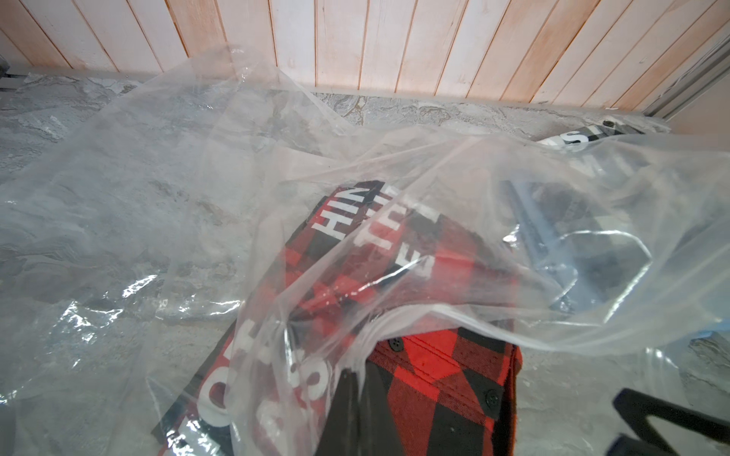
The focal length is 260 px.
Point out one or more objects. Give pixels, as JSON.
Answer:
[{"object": "clear vacuum bag", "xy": [355, 158]}]

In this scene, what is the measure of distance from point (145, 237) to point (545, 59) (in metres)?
0.648

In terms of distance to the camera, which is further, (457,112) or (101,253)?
(457,112)

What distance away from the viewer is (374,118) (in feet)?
1.333

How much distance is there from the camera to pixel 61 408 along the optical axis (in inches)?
8.33

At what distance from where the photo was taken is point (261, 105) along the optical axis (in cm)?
39.2

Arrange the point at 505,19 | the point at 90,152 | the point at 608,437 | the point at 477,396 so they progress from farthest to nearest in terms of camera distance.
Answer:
the point at 505,19 → the point at 90,152 → the point at 608,437 → the point at 477,396

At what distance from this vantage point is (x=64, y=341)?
0.232 metres

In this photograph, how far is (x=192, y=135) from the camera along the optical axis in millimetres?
353

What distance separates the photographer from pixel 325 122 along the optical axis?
390 mm

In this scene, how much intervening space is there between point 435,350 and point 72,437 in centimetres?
29.9

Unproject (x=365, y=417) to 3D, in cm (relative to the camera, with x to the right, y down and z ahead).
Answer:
(0.2, 5.0, 7.3)

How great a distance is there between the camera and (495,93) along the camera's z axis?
1.597ft

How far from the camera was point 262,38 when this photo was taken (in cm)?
39.1

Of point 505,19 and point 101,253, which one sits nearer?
point 101,253

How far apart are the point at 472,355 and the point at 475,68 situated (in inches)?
17.61

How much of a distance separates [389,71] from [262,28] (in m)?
0.207

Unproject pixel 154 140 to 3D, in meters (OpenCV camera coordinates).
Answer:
(-0.275, -0.116, 0.343)
